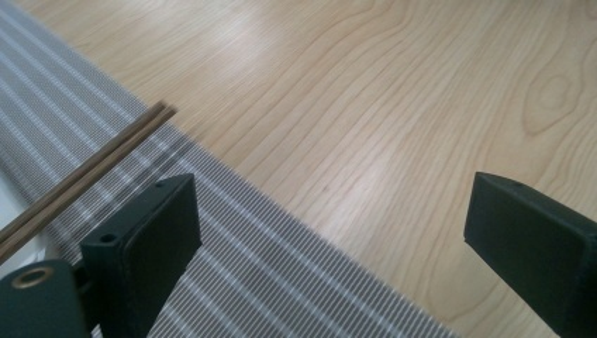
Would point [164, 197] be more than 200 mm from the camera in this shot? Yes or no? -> No.
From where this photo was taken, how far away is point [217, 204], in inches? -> About 5.9 in.
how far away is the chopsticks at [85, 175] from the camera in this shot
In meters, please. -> About 0.166 m.
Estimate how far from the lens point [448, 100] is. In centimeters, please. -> About 16.3 cm.
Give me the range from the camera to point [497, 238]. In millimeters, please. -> About 82 mm.
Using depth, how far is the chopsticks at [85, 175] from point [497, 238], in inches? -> About 7.5 in.
